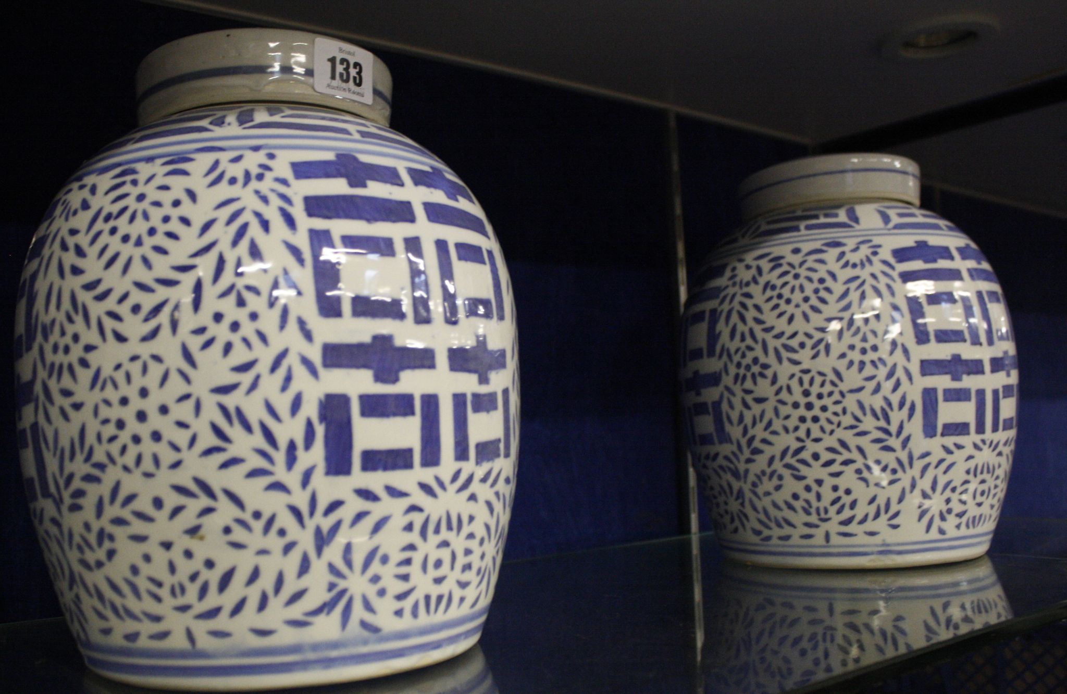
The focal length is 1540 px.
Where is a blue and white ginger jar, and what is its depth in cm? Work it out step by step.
Location: (267, 381)
Opposite edges: (251, 29), (277, 685)
Size in pixels = √((277 − 251)² + (685 − 29)²) = 657 px
True size ≈ 24.5 cm
Depth = focal length × true size ÷ size in pixels = 1540 × 24.5 ÷ 657 = 57.4 cm
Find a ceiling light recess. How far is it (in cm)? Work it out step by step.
Location: (939, 37)
Opposite edges: (881, 49), (999, 26)
Size in pixels = √((999 − 881)² + (49 − 26)²) = 120 px
True size ≈ 6.9 cm
Depth = focal length × true size ÷ size in pixels = 1540 × 6.9 ÷ 120 = 88.5 cm
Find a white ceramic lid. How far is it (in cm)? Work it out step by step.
Location: (246, 74)
Opposite edges: (137, 72), (391, 78)
Size in pixels = √((391 − 137)² + (78 − 72)²) = 254 px
True size ≈ 10.3 cm
Depth = focal length × true size ÷ size in pixels = 1540 × 10.3 ÷ 254 = 62.4 cm
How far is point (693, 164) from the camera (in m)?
1.038
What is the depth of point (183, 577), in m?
0.564
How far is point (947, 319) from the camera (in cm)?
77.2
